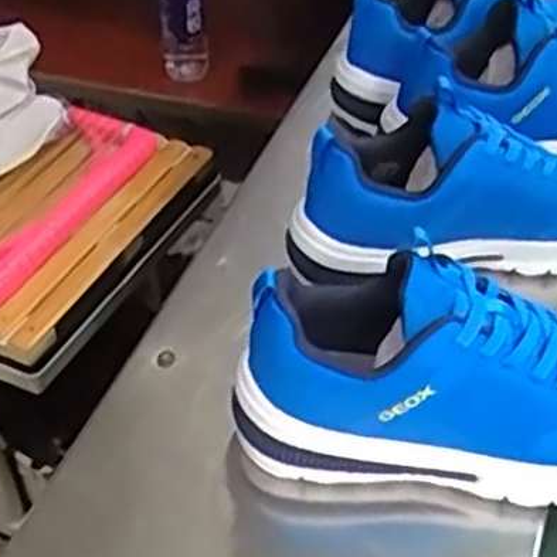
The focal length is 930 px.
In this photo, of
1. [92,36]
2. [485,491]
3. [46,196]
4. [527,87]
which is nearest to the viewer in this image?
[485,491]

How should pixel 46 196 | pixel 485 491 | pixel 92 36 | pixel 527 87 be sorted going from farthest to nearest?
pixel 92 36, pixel 46 196, pixel 527 87, pixel 485 491

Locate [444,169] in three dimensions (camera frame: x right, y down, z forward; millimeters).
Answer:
(102, -66, 577)

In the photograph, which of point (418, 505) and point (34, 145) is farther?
point (34, 145)

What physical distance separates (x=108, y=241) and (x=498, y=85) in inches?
19.58

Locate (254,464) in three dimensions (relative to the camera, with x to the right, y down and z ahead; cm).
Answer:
(-1.4, 10.4, 51.7)

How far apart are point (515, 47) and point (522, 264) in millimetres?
149

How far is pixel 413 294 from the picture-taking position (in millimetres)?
443

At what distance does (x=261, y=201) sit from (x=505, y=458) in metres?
0.359

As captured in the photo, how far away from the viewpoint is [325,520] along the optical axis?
0.537 m

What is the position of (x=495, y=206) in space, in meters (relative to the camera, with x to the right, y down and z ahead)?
(0.137, -0.045, 0.593)

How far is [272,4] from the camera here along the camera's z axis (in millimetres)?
1546

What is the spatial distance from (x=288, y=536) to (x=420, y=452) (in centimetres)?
11.0

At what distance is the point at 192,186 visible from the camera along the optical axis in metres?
1.119

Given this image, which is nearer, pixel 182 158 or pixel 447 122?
pixel 447 122

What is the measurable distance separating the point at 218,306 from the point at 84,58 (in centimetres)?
98.3

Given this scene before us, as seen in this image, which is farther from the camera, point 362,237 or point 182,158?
point 182,158

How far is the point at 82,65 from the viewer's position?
1477 mm

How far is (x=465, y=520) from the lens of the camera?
511mm

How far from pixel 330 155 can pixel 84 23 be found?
1.065 metres

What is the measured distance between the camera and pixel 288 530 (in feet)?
1.780

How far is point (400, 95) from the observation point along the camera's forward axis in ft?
2.248

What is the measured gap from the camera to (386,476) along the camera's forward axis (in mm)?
496
